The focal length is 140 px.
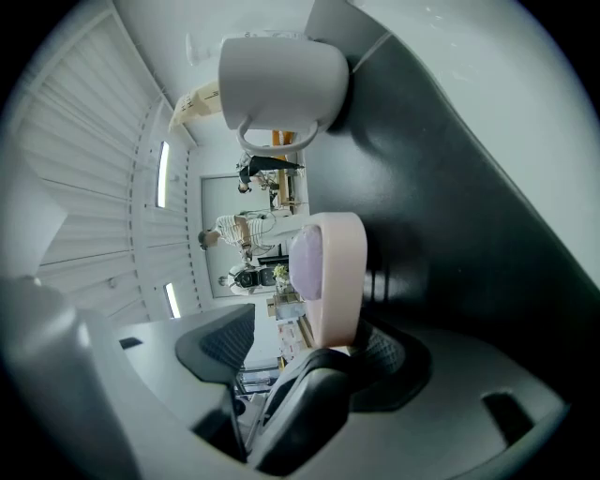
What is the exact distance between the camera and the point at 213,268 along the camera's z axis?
11.151ft

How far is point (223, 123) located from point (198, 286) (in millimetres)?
4168

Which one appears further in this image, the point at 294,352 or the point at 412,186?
the point at 294,352

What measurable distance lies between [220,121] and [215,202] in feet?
6.68

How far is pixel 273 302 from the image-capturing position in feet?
12.01

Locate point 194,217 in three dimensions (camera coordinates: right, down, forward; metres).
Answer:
(-2.758, -0.545, 3.174)

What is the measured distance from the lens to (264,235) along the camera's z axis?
66.76 inches

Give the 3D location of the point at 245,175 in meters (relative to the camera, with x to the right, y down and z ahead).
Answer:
(-0.989, -1.121, 2.333)

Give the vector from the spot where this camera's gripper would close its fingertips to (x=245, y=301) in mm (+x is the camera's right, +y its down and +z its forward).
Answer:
(-1513, 1712, 3473)

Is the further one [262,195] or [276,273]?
[262,195]

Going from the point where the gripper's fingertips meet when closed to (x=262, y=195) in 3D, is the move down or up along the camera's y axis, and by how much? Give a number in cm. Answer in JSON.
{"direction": "up", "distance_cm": 122.4}

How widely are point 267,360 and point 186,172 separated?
6.01m

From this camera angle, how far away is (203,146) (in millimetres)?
3053

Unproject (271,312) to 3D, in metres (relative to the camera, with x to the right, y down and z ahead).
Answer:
(-0.796, 2.086, 3.623)

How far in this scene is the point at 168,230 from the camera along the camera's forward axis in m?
2.30

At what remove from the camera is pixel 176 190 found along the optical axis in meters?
2.59

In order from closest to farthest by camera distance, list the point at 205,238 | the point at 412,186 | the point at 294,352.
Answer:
the point at 412,186, the point at 205,238, the point at 294,352

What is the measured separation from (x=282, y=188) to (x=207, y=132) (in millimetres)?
2461

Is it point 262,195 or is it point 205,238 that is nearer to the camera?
point 205,238

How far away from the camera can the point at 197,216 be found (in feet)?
10.50

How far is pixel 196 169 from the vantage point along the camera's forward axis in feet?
10.11

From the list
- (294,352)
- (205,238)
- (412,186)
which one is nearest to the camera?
(412,186)

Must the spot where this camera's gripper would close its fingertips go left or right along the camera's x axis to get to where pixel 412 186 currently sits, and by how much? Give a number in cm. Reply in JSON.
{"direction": "right", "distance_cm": 6.5}

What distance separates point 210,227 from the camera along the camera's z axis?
341.5cm

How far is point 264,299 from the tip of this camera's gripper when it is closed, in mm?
4082

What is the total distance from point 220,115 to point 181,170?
64.12 inches

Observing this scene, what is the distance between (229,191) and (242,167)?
1.48 meters
